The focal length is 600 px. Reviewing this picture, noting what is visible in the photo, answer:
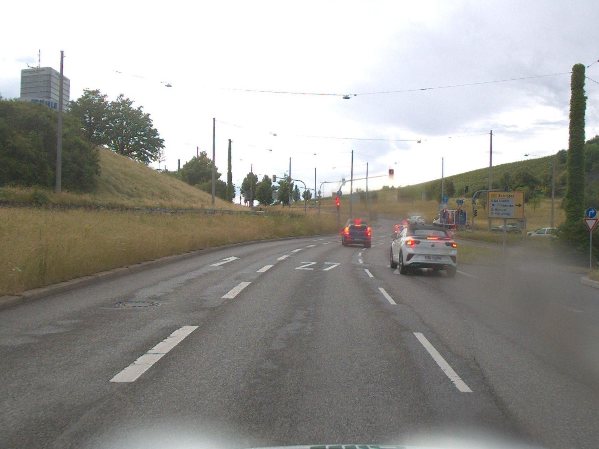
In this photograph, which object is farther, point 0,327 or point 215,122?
point 215,122

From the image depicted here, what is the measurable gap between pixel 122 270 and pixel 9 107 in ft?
135

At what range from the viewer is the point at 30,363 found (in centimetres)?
647

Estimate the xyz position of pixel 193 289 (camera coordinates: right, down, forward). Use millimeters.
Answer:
(-2292, 1349, 13220)

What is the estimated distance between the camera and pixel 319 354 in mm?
7024

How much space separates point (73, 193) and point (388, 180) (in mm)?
29820

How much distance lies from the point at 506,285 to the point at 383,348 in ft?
33.2

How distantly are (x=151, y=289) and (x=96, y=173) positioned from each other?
1675 inches

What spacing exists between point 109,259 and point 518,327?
10226 mm

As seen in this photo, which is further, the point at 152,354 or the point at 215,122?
the point at 215,122

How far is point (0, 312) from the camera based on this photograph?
9.78 meters

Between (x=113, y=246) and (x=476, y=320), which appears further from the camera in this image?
(x=113, y=246)

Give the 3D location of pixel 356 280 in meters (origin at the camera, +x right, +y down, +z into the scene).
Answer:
(1.54, 1.44, 16.20)

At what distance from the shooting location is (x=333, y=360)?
22.5ft

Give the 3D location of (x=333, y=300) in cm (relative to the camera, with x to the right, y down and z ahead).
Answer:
(67, 145, 1201)

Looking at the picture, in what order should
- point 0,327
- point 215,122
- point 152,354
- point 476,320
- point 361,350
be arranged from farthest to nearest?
point 215,122
point 476,320
point 0,327
point 361,350
point 152,354

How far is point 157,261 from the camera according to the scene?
62.2ft

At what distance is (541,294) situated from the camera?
1436 cm

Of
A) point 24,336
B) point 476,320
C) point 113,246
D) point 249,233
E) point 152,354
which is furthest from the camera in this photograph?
point 249,233

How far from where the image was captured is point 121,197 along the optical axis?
188 feet

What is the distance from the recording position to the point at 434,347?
752 cm

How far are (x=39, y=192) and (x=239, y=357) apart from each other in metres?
38.2

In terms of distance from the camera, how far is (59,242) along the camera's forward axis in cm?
1338
